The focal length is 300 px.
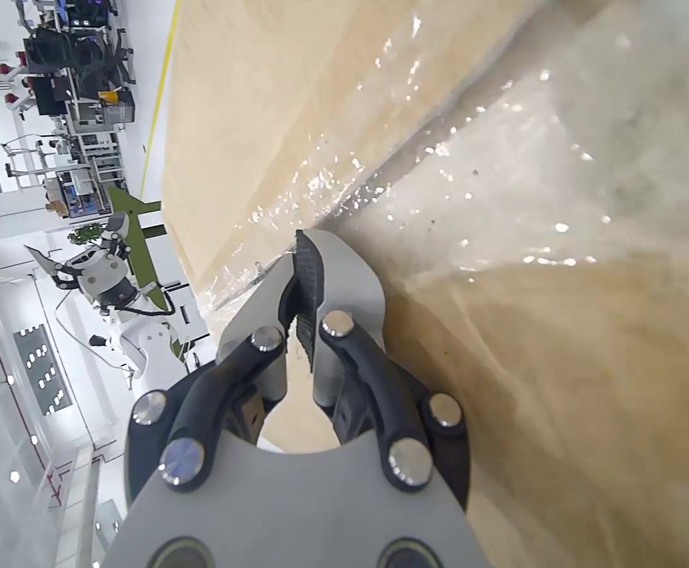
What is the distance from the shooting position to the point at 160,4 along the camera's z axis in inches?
61.21

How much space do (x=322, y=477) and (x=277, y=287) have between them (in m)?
0.06

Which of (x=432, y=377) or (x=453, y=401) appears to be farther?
(x=432, y=377)

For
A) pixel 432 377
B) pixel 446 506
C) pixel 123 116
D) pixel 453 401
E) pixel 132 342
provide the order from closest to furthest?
pixel 446 506, pixel 453 401, pixel 432 377, pixel 132 342, pixel 123 116

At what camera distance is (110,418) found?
496.2 cm

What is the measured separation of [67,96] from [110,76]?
0.56 m

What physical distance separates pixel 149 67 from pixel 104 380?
5181mm

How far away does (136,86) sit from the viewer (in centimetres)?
244.9

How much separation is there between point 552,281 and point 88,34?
4.14m

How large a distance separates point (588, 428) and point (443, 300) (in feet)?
0.15

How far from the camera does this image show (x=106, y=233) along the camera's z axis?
16.89 inches

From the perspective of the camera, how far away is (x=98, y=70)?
2393 mm

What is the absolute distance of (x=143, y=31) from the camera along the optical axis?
1.92 meters

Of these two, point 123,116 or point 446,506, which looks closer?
point 446,506

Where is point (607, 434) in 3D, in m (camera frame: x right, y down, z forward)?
(0.063, 0.036, 0.075)

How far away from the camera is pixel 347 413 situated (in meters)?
0.09

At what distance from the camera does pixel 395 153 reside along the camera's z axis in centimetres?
9.2

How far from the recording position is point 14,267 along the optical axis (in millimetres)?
4181

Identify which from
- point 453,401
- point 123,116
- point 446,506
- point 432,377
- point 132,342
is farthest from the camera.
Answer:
point 123,116

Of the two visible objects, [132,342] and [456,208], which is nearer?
[456,208]

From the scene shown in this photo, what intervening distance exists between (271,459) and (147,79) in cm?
321.2

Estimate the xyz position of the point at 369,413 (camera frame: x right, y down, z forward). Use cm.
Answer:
(0.5, 3.0, 7.4)

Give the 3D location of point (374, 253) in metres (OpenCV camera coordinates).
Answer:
(0.010, -0.011, 0.112)
